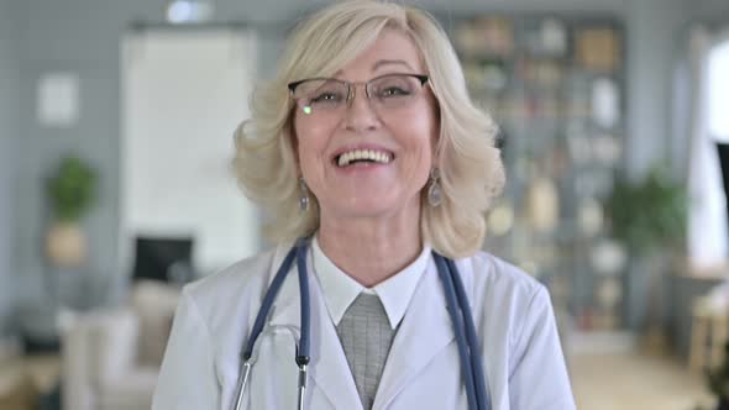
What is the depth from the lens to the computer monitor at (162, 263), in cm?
441.0
